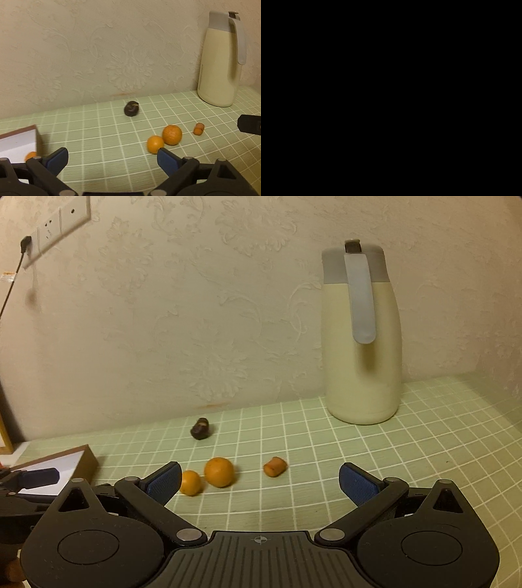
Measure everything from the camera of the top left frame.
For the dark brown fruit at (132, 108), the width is 0.037 m.
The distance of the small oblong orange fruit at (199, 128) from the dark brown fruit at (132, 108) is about 0.162 m.
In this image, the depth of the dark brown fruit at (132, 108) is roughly 0.367 m.
